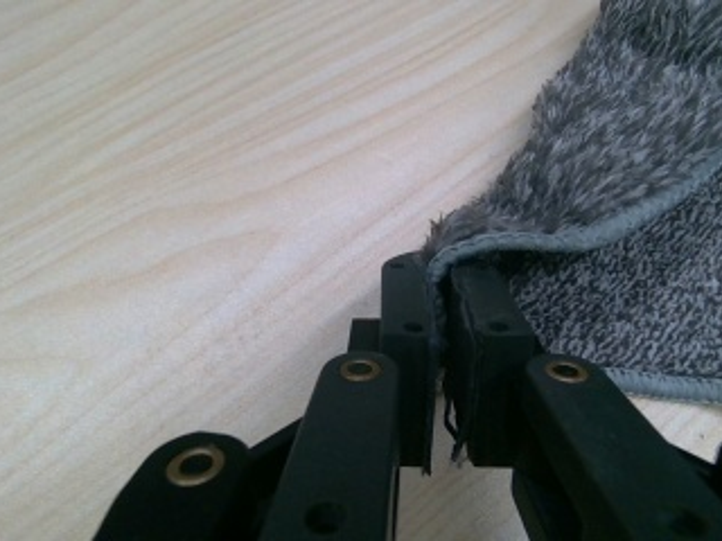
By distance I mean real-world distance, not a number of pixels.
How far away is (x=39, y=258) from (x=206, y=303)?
0.05m

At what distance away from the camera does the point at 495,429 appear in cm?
8.0

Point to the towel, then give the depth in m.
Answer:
[680,170], 0.116 m

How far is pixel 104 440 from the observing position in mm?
118

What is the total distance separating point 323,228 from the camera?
140mm

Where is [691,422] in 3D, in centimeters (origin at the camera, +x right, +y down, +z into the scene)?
(6.6, 3.1, 9.3)

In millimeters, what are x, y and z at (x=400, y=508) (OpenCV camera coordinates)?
(9, 52, 107)

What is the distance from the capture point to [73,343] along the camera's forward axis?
12.9 centimetres

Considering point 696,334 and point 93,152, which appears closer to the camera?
point 696,334

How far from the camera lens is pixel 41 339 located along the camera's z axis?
130 millimetres

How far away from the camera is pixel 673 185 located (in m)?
0.11

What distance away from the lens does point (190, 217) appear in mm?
145

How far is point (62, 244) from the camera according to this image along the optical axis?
0.470ft

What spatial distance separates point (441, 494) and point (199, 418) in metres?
0.06

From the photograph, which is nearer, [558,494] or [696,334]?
[558,494]

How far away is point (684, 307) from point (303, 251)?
3.80 inches

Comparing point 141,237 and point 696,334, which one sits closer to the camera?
point 696,334

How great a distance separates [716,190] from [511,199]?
0.214 feet
